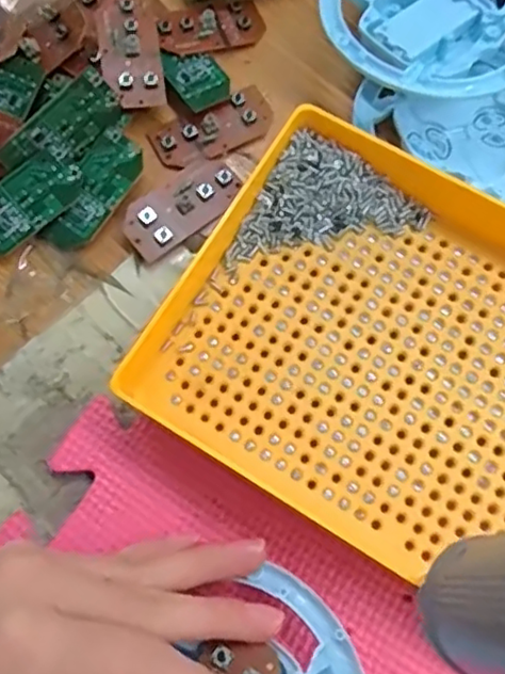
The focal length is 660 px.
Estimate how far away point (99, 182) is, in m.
0.306
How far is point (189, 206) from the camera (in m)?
0.306
